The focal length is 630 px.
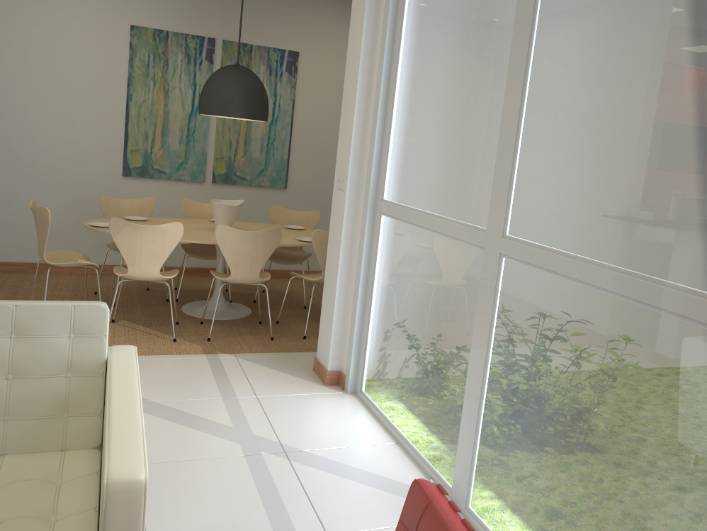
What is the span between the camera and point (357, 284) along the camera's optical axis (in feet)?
13.1

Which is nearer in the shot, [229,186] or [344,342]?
[344,342]

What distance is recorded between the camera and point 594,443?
2.13 meters

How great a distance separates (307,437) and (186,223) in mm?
2901

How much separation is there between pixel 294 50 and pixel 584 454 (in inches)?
221

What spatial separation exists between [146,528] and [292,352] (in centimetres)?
227

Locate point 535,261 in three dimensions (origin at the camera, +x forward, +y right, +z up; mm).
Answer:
(2415, 700, 14)

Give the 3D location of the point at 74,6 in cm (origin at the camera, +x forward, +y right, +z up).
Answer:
(590, -268, 249)

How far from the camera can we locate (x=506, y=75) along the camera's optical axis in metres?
2.63

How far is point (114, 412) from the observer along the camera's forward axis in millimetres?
1836

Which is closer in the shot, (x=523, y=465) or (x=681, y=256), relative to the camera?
(x=681, y=256)

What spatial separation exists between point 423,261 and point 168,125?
13.5 feet

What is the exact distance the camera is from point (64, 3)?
5.87m

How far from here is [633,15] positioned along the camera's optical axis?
1.98 m

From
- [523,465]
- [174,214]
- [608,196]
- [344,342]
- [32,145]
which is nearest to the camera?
[608,196]

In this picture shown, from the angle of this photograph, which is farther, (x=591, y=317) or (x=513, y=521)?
(x=513, y=521)

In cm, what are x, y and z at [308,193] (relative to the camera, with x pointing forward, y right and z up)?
(712, -51, 83)

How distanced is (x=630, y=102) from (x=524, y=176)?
0.58 metres

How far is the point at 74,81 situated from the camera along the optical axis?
6.05 meters

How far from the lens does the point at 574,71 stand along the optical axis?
224cm

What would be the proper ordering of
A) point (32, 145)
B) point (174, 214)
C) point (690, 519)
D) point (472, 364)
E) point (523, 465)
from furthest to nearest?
point (174, 214) → point (32, 145) → point (472, 364) → point (523, 465) → point (690, 519)

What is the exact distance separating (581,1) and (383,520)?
7.32 feet

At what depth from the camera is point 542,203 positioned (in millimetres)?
2399
